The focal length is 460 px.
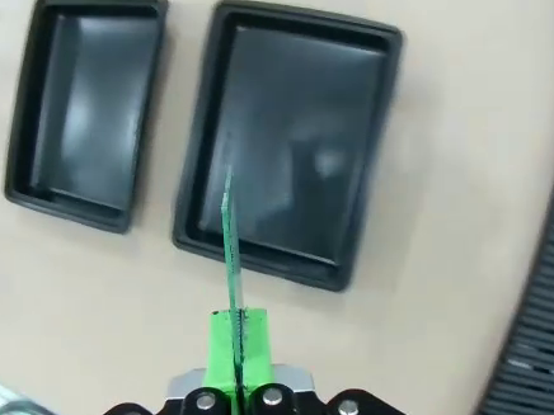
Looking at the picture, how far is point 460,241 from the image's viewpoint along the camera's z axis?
0.325m

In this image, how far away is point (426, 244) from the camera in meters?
0.331

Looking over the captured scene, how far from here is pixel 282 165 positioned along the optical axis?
34.5 cm

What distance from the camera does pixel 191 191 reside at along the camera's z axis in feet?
1.103

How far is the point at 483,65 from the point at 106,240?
341 mm

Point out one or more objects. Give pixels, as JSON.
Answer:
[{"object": "BCB", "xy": [228, 244]}]

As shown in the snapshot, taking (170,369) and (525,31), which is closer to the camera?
(525,31)

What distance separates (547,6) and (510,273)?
211mm

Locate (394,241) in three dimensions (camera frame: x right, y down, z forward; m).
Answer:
(0.088, 0.025, 0.336)

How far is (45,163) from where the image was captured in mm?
388

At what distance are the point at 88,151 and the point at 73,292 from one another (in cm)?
13.3

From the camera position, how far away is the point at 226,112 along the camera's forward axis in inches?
13.74

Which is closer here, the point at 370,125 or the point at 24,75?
the point at 370,125

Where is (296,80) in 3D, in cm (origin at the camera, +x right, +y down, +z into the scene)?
(1.5, -9.5, 33.7)

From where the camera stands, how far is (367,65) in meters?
0.324

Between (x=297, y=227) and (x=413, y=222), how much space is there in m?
0.087

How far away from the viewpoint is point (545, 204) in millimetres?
309

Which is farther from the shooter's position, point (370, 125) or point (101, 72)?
point (101, 72)
